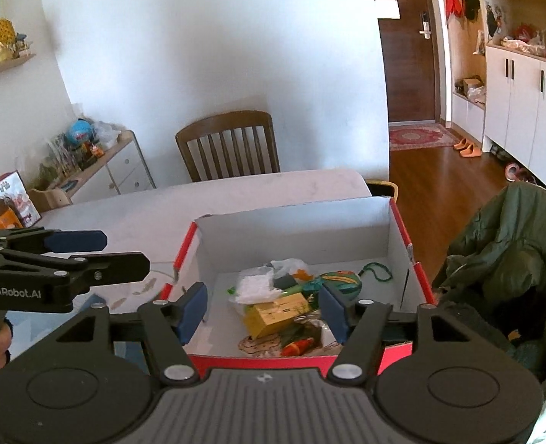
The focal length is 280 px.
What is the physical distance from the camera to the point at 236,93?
1223 millimetres

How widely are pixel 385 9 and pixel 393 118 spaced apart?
1.163 metres

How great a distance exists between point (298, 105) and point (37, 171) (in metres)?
1.241

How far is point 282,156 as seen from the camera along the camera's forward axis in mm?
1405

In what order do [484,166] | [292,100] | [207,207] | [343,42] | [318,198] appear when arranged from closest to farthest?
[318,198]
[207,207]
[343,42]
[292,100]
[484,166]

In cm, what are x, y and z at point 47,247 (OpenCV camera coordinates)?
(-17.6, 2.1, 17.3)

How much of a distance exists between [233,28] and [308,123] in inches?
22.28

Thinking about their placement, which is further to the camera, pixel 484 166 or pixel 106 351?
pixel 484 166

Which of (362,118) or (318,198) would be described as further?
(362,118)

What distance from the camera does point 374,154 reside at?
135.7 cm

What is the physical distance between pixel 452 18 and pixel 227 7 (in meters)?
2.309

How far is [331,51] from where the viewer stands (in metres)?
1.072

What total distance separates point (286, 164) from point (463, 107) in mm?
2050

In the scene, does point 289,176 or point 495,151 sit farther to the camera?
point 495,151

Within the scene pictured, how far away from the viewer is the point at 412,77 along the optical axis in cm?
240.3

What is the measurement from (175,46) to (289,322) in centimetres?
128.3

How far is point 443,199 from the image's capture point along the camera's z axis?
5.463ft

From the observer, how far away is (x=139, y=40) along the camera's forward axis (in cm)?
104.9

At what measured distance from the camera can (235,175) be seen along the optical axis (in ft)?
4.514

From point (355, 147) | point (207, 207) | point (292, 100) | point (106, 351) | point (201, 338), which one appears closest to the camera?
point (106, 351)

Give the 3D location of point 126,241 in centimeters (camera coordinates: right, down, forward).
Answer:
(-33.2, 4.6, 58.9)

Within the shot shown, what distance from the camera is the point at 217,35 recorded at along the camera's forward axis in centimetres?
105.3

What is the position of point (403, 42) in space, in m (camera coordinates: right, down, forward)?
(1.296, -1.751, 2.193)
